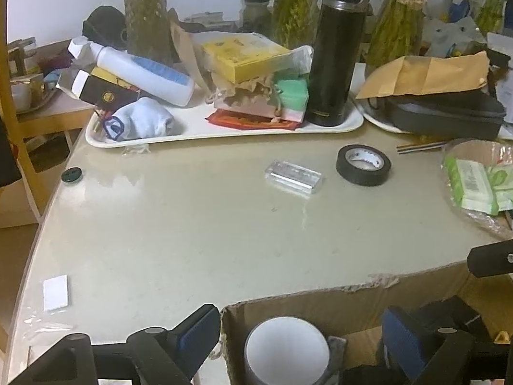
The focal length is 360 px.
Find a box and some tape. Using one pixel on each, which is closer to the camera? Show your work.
Box: pixel (346, 312), depth ~ 26.2 cm
Tape: pixel (362, 165), depth ~ 47.5 cm
Compare the depths: 26.2 < 47.5
Closer to the camera: box
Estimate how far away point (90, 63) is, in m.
0.433
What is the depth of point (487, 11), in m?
0.606
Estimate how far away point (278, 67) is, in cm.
47.4
